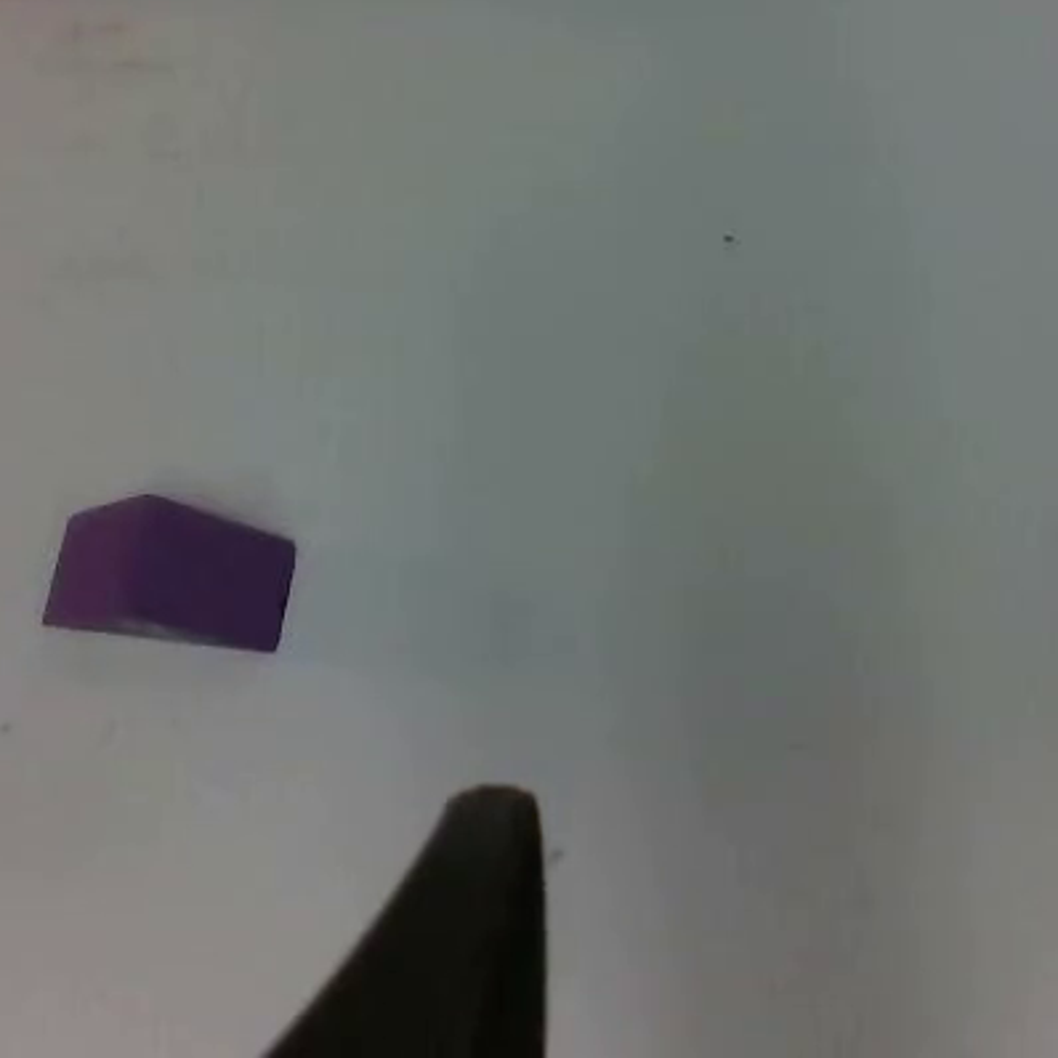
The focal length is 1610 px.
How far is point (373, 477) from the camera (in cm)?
42.0
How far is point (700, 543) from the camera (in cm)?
41.3
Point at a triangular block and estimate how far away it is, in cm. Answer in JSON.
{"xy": [168, 575], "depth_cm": 38.2}
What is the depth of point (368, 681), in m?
0.401
